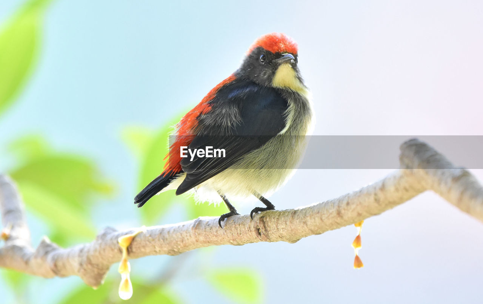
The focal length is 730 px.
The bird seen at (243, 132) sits 250mm from the camera.
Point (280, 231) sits 231mm from the camera.
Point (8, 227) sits 295mm from the camera.
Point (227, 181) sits 262mm from the camera.
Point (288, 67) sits 280mm from the camera.
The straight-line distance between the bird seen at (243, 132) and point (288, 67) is 43mm.
